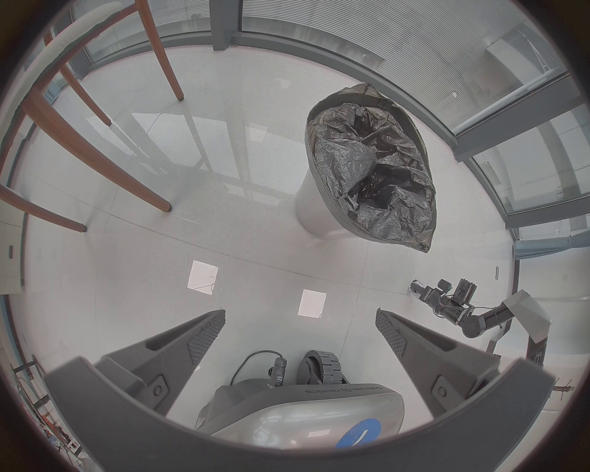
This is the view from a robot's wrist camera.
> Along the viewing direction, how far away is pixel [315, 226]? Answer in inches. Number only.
15.4
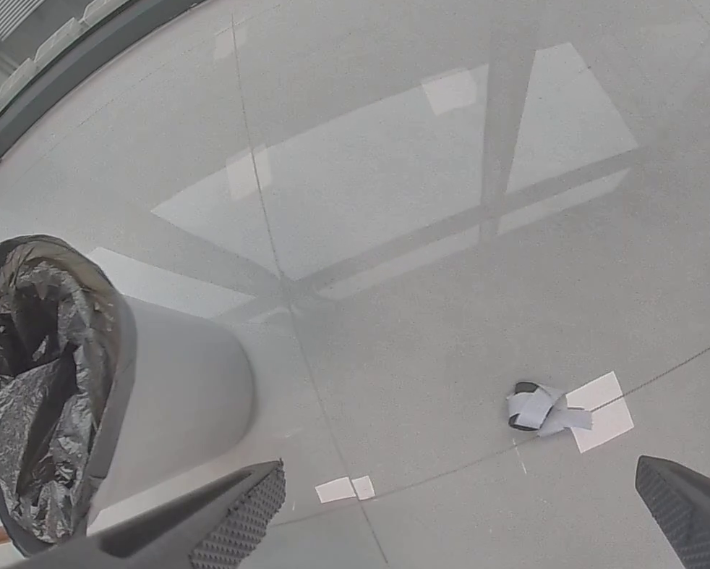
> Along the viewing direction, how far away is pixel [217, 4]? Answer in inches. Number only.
25.1
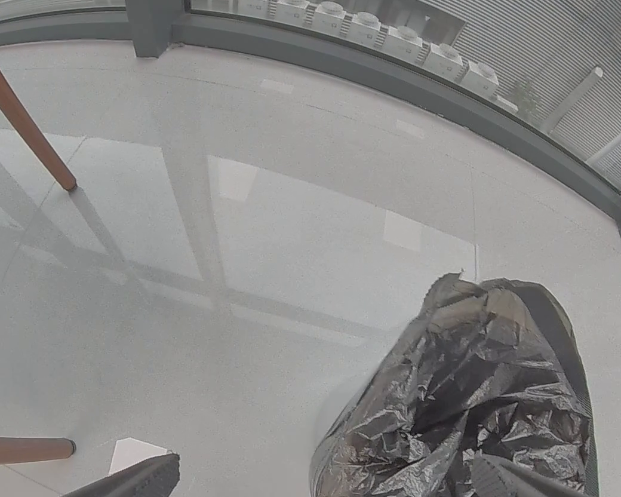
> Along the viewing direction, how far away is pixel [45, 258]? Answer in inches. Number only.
15.8
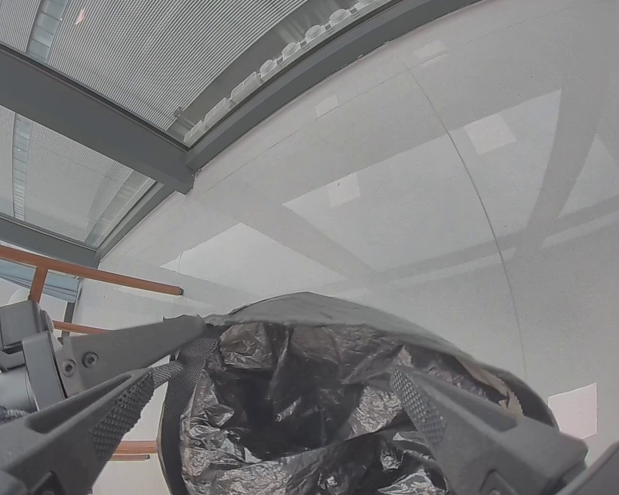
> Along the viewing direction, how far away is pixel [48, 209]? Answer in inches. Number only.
38.2
